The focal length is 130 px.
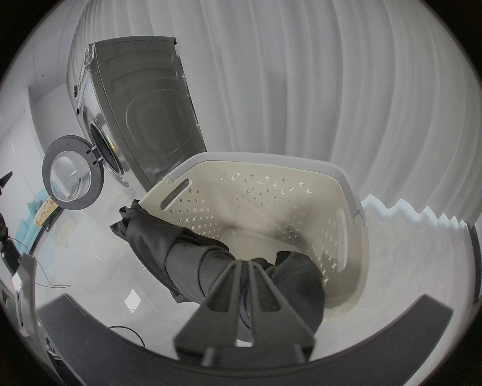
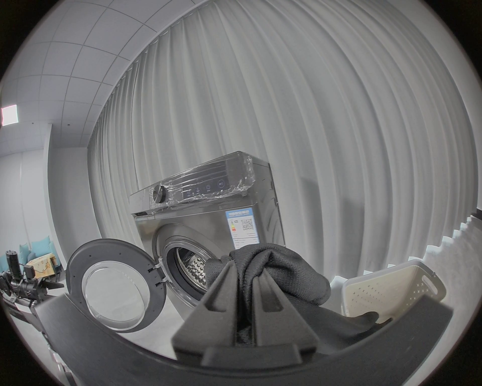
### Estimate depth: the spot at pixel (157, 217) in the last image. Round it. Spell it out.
Forty-two centimetres.

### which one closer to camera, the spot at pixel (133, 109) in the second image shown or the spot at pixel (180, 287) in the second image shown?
The spot at pixel (180, 287) in the second image shown.

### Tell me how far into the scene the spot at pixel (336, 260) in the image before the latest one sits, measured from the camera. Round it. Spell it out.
Sixteen centimetres.

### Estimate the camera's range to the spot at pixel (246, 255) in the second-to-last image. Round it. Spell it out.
Forty-seven centimetres.

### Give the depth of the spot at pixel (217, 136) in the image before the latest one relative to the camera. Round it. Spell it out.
Sixty-nine centimetres.

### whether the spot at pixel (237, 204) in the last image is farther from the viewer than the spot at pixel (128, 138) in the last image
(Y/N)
N.

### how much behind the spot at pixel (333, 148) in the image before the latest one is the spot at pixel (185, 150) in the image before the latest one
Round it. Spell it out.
Sixteen centimetres.

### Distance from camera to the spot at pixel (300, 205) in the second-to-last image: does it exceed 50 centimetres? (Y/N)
N.

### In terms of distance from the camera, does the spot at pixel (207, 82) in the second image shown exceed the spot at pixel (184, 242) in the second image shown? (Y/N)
Y.

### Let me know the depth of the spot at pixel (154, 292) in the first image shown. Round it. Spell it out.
Thirty-nine centimetres.

